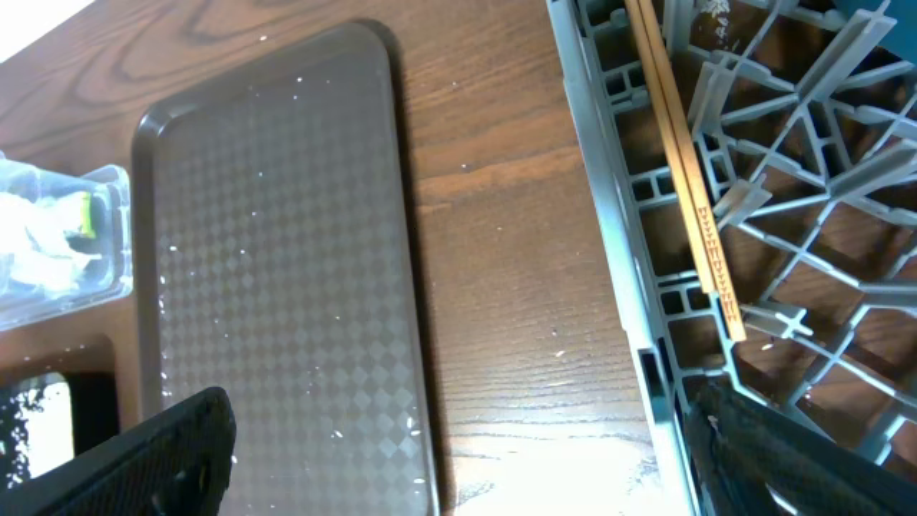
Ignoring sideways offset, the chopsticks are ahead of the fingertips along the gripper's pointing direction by 17.6 cm.
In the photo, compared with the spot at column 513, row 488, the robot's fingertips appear higher.
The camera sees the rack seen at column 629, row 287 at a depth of 19.1 cm.
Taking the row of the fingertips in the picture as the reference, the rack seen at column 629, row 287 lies above it.
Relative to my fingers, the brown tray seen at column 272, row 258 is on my left.
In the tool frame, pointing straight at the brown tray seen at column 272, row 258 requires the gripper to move down.
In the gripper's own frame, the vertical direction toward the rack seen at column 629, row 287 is down.
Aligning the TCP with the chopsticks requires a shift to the right.
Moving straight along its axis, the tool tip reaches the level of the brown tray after 28.4 cm.
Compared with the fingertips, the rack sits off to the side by 7.2 cm right.
